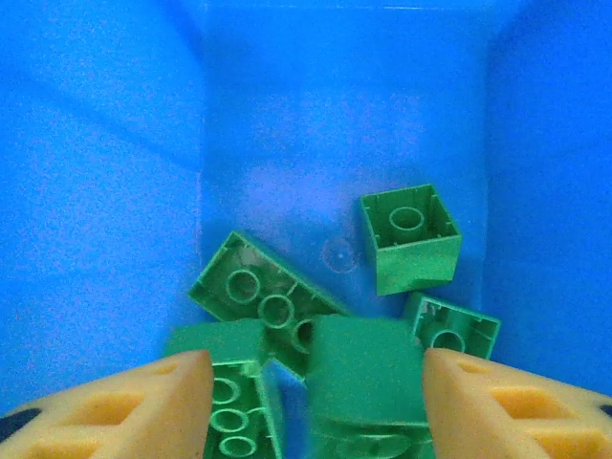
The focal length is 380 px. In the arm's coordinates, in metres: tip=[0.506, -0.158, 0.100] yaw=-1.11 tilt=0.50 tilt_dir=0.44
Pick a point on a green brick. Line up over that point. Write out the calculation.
Green brick: at (368, 374)
Spot straight below the gripper: (315, 342)
Error right in the picture ≈ 0.016 m
Error up in the picture ≈ -0.007 m
Picture right, in the arm's axes = (cos(yaw), sin(yaw)) = (cos(-1.11), sin(-1.11)) = (0.445, -0.896)
Picture up, in the arm's axes = (-sin(yaw), cos(yaw)) = (0.896, 0.445)
Move = error right · picture right + error up · picture up = 0.016 · (0.445, -0.896) + (-0.007) · (0.896, 0.445) = (0.001, -0.017) m
Goal = tip + move = (0.506, -0.158) + (0.001, -0.017) = (0.507, -0.175) m
Distance to move = √(0.001² + (-0.017)²) = 0.017 m
Lined up before moving (within 0.02 m)? 0.017 < 0.02, so yes
